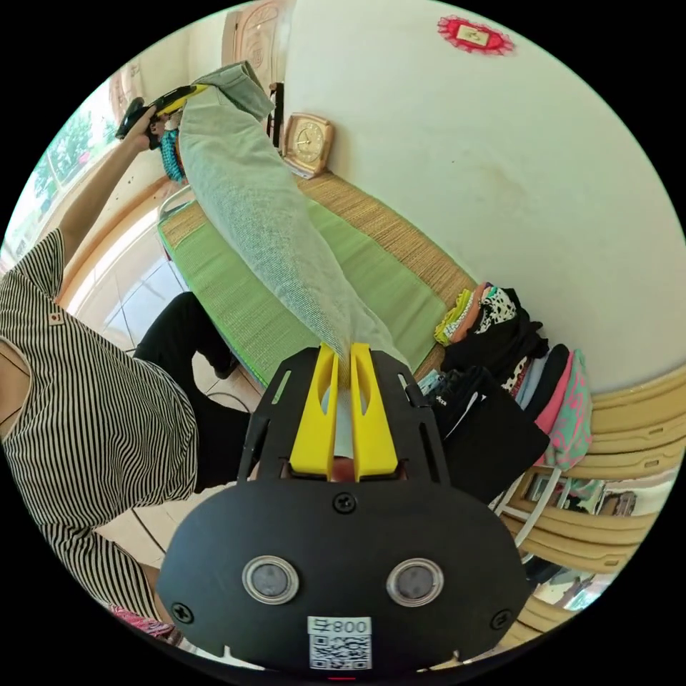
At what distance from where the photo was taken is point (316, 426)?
71 mm

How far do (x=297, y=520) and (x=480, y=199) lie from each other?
0.933m

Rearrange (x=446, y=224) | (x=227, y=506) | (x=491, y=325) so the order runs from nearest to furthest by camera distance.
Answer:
(x=227, y=506) < (x=491, y=325) < (x=446, y=224)

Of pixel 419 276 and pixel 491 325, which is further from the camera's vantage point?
pixel 419 276

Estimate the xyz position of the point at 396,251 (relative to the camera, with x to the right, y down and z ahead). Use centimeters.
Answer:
(22.1, -41.4, 77.3)

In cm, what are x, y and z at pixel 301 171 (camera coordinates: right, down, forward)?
(-24.5, -99.6, 85.2)

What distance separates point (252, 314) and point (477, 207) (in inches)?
36.03

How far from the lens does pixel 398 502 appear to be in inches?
1.74

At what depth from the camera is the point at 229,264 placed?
24.32 inches

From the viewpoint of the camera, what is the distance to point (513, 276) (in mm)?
636

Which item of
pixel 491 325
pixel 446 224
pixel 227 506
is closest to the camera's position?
pixel 227 506

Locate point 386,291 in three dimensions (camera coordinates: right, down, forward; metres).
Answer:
(0.151, -0.210, 0.700)

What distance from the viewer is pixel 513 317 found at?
556 mm

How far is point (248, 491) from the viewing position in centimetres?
4.5

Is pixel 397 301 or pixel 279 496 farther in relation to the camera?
pixel 397 301

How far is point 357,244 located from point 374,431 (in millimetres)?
806

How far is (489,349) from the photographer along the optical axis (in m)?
0.505

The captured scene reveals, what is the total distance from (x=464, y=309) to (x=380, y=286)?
338mm

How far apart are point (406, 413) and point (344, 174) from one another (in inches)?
48.89

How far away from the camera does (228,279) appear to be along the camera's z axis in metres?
0.604

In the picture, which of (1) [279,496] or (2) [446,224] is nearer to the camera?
(1) [279,496]

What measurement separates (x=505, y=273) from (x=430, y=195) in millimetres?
461

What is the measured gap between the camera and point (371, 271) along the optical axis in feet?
2.341
